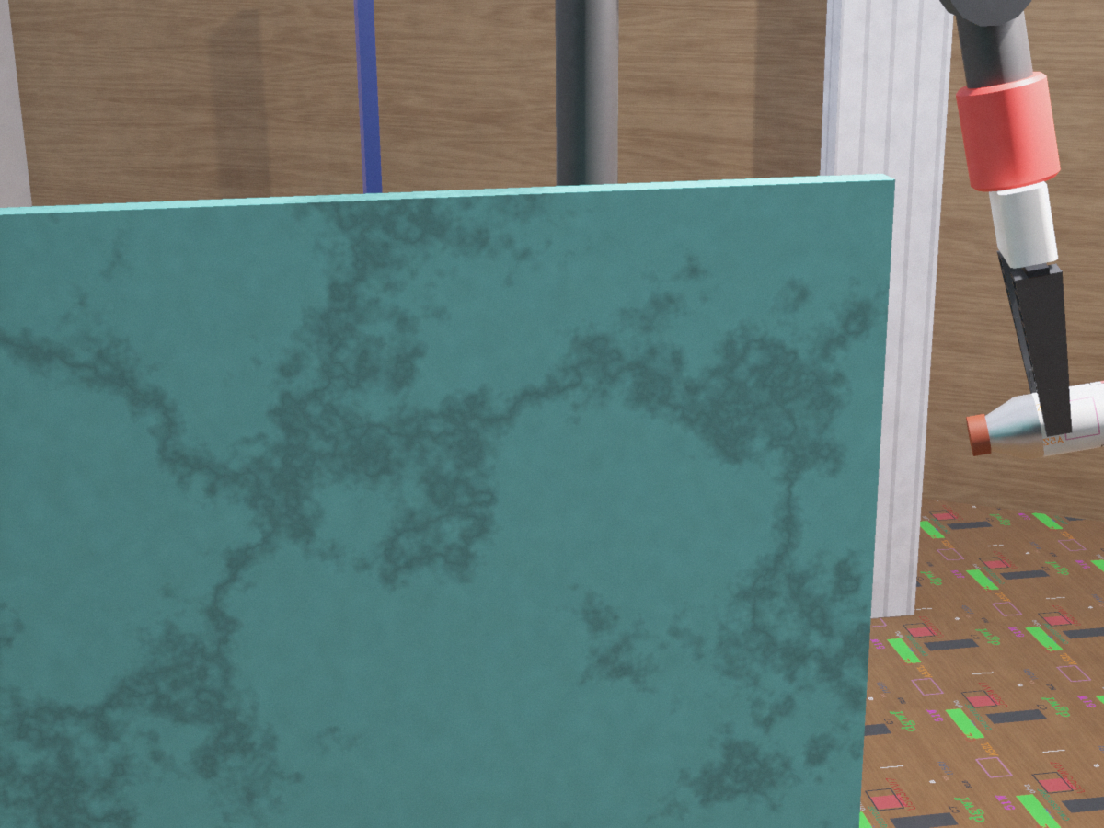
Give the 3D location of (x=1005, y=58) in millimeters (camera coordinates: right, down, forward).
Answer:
(309, -243, 1052)

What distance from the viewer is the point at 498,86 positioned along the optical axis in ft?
13.80

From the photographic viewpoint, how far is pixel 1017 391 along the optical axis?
12.721 feet

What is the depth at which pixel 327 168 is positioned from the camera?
449.9cm

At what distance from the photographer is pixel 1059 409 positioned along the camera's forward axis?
1.10 metres

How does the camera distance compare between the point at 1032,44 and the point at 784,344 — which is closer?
the point at 784,344

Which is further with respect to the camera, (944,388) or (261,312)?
(944,388)

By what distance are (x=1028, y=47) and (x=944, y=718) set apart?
2106 millimetres

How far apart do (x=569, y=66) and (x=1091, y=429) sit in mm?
457

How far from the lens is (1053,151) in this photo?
1.07m

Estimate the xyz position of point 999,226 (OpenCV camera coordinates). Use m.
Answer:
(0.320, -0.134, 1.102)

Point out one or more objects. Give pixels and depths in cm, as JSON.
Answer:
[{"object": "bottle", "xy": [1028, 428], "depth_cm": 112.3}]

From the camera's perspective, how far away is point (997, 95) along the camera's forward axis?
105.2 centimetres

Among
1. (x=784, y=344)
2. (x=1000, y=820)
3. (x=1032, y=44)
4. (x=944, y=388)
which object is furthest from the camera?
(x=944, y=388)

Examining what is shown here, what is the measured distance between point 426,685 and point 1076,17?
3.17 metres

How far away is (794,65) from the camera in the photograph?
386.8 cm

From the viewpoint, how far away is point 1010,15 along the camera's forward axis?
1036 millimetres

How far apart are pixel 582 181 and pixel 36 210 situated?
425 millimetres
